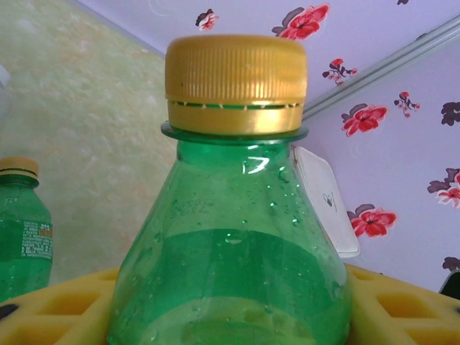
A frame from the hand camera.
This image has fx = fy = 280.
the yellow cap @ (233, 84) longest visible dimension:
3.3 centimeters
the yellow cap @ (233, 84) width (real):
2.0 centimeters
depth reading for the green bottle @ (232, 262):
5.7 centimeters
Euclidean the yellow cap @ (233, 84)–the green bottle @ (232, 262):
3.6 centimeters
